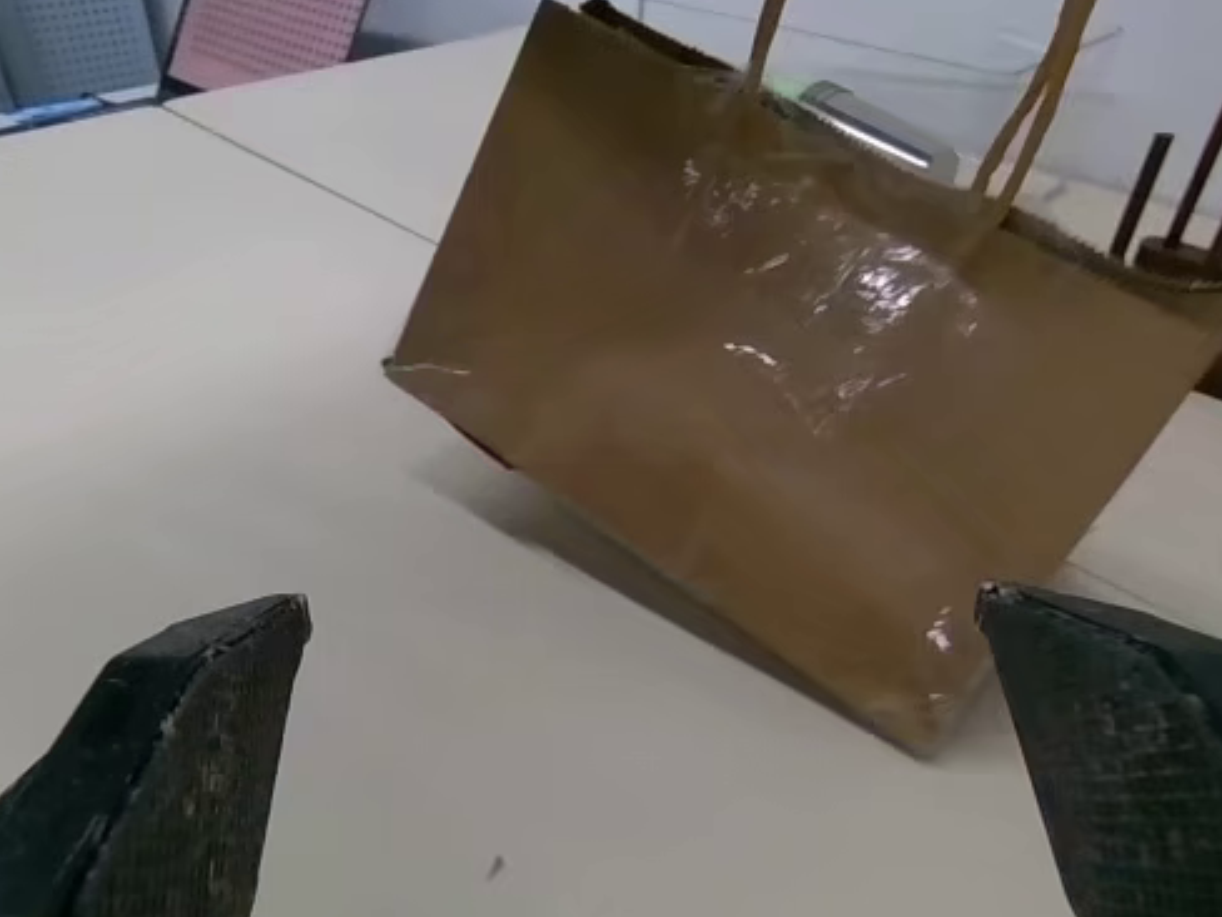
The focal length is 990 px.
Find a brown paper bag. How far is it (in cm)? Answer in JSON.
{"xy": [805, 374], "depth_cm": 26.0}
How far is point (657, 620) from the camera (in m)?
0.298
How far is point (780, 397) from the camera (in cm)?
26.3
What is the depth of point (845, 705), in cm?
27.4
